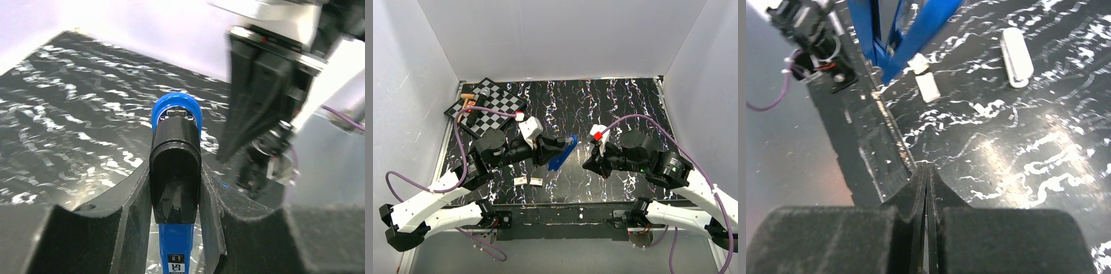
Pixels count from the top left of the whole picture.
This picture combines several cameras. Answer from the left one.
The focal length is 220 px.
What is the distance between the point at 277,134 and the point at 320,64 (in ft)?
1.066

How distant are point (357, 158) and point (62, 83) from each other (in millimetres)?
884

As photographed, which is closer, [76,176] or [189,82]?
[76,176]

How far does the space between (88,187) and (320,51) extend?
1.547ft

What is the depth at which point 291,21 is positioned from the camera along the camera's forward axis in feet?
0.484

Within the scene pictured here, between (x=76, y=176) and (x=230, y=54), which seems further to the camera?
(x=76, y=176)

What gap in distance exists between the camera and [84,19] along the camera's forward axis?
0.837 meters

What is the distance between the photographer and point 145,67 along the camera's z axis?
0.749 metres

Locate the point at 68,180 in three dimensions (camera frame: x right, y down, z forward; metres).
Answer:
(-0.242, 0.091, 0.491)

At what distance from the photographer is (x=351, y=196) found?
1.809ft

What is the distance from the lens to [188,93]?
27.50 inches

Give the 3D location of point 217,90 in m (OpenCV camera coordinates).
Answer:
(0.129, -0.158, 0.724)

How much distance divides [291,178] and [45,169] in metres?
0.587

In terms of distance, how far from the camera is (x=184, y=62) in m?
0.775

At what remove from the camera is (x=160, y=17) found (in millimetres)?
698

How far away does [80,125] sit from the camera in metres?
0.581

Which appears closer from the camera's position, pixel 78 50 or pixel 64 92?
pixel 64 92
